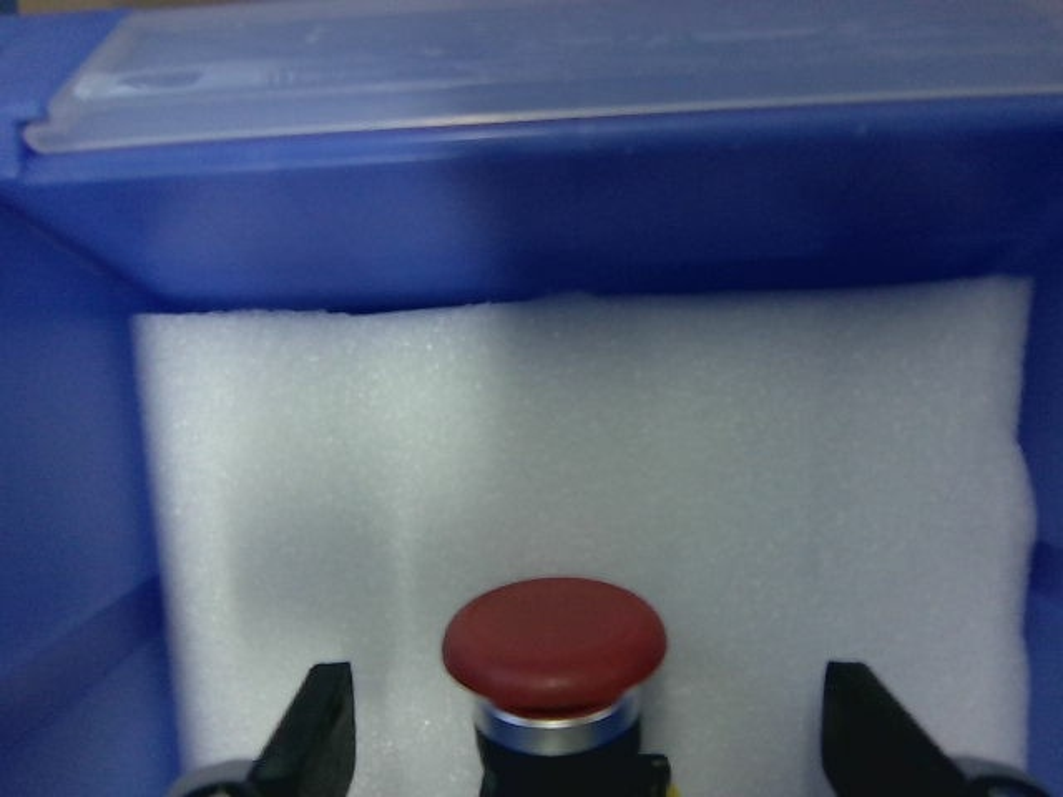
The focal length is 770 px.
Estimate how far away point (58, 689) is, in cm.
12.4
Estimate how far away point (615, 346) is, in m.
0.147
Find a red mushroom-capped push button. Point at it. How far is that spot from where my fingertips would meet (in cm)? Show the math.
Where the fingertips would meet: at (595, 677), depth ≈ 16.0 cm
Red mushroom-capped push button: at (540, 646), depth ≈ 12.5 cm
Ahead = object depth - fingertip depth = 12.5 - 16.0 = -3.5 cm
Right of the fingertips ≈ -1.2 cm
Down from the fingertips ≈ -1.8 cm
Total distance = √(ahead² + right² + down²) = √((-3.5)² + (-1.2)² + (-1.8)²) = 4.1 cm
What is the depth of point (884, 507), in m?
0.150
